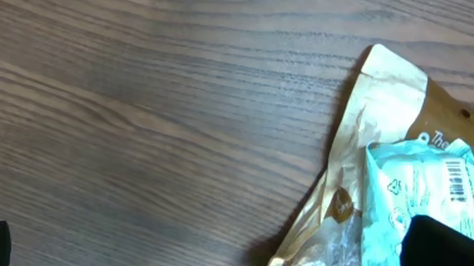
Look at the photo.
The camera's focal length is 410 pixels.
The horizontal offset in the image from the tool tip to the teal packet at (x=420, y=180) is 13.1 cm right.
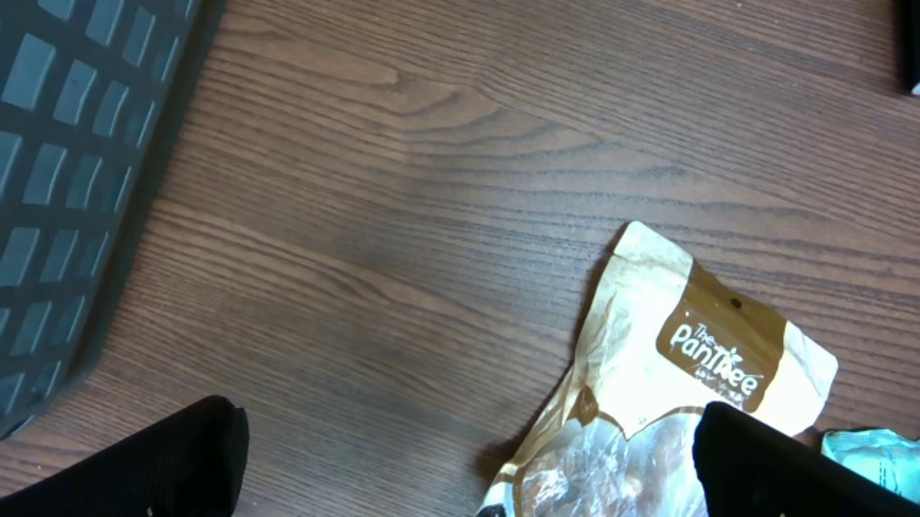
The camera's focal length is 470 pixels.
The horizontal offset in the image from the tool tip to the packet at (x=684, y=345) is 12.4 cm right.
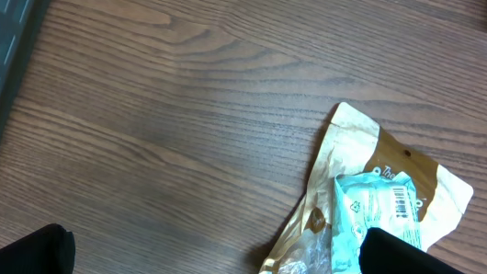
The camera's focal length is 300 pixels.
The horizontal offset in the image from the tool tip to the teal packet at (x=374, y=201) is 13.1 cm right.
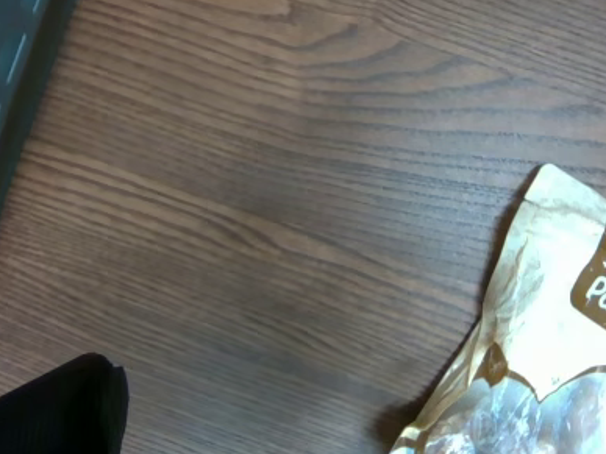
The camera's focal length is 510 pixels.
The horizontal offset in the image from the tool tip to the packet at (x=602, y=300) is 12.4 cm right.
